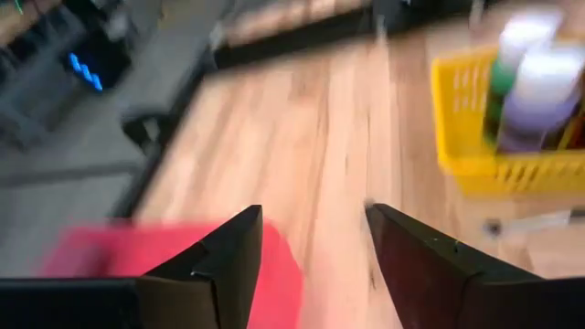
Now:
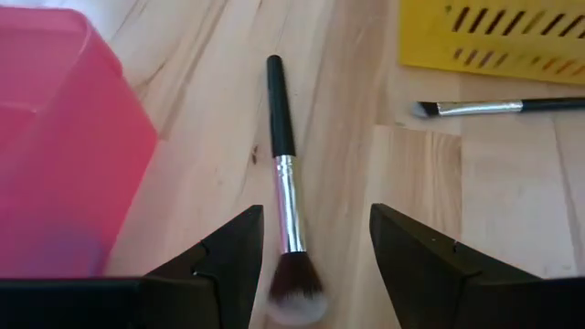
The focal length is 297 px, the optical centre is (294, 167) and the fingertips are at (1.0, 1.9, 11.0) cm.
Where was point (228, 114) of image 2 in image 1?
[346, 252]
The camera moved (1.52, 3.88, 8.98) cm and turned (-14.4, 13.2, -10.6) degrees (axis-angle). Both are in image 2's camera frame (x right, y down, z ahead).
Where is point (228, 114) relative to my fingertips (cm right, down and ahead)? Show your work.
Match in image 1: (346, 252)
Lens distortion: small
Corrected for the turn = (346, 252) rotated by (14.4, -13.2, 10.6) degrees = (267, 176)
Disparity in y = 176 - 114 = 62 px
Pixels from centre = 176 - 167 = 9 px
Depth = (focal length · move down - pixels from centre · move ahead) / disparity = (297 · 3.88 - 9 · 8.98) / 62 = (1152.36 - 80.82) / 62 = 1071.54 / 62 = 17.3 cm
Right of the camera = (x - centre x) · depth / focal length = (228 - 294) · 17.3 / 297 = -3.8 cm
Down from the camera = (y - centre y) · depth / focal length = (114 - 167) · 17.3 / 297 = -3.1 cm
Offset = (right, down, depth) - fingertips = (-3.8, -3.1, 17.3) - (1.0, 1.9, 11.0) = (-4.8, -5.0, 6.3) cm
Would the fingertips close on that exact spot? no
